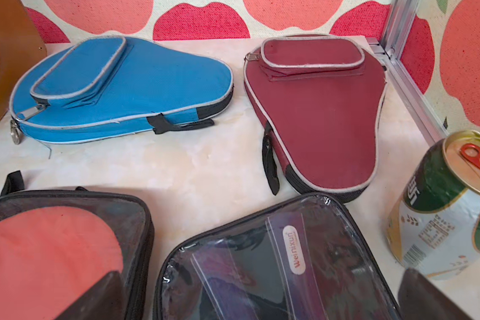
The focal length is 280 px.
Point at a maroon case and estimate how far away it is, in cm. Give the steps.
Position in the image: (320, 114)
Opposite edges: (254, 110), (378, 123)
Apparent span = sqrt((378 - 254)^2 + (123 - 110)^2) = 125 px
Real span: about 14.4 cm
Depth = focal length * real span / apparent span = 280 * 14.4 / 125 = 32.3 cm
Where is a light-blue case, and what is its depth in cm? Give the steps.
Position in the image: (119, 92)
Opposite edges: (9, 99), (231, 73)
Apparent span = sqrt((231 - 9)^2 + (99 - 73)^2) = 224 px
Real span: about 27.4 cm
Depth = focal length * real span / apparent span = 280 * 27.4 / 224 = 34.2 cm
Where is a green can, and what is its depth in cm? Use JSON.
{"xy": [465, 205], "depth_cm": 17.4}
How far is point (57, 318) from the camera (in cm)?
7.2
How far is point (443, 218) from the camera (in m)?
0.19
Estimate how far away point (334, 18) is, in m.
0.52
